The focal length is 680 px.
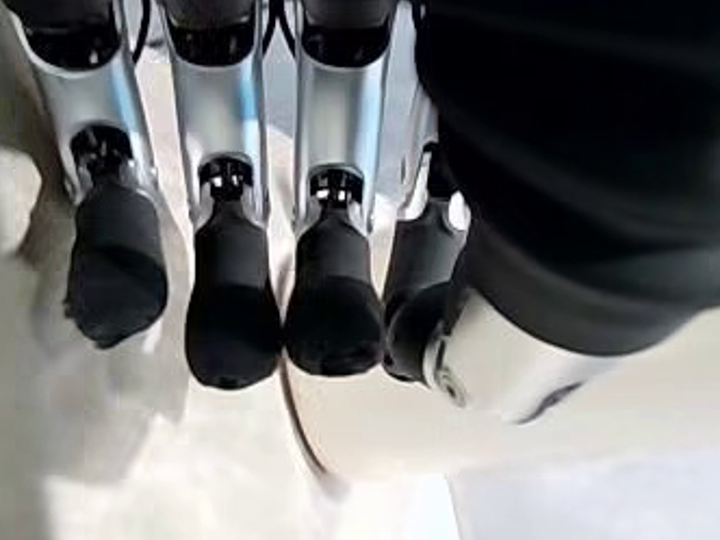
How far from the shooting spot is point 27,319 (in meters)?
0.125

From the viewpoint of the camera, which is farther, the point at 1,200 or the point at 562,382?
the point at 1,200

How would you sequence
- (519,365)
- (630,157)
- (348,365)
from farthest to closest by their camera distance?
1. (348,365)
2. (519,365)
3. (630,157)

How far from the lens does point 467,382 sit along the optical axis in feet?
0.362

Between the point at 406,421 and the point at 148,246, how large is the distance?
132mm

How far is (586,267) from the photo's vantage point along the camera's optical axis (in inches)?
2.80

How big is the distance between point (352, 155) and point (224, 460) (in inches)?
3.73

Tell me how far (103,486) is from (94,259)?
0.051 meters

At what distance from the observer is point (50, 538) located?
120 millimetres

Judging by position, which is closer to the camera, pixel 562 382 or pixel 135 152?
pixel 562 382

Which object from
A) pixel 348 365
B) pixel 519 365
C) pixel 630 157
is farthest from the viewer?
pixel 348 365

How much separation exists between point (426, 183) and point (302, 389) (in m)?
0.117

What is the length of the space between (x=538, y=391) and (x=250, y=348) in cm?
5.0

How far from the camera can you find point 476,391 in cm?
11.0

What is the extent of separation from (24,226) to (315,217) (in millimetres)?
57

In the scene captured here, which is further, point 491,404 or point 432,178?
point 432,178

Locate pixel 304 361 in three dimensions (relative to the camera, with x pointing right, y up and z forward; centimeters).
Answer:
(-1.0, -1.6, 12.0)

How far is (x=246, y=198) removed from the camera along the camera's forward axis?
5.41 inches

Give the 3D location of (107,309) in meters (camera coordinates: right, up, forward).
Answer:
(-0.043, -0.007, 0.111)

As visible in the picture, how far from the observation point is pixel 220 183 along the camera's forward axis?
136mm

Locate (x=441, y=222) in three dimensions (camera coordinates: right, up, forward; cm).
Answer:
(1.6, 1.0, 14.2)

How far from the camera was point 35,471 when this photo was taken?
0.398 feet

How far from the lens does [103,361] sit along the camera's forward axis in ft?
0.463
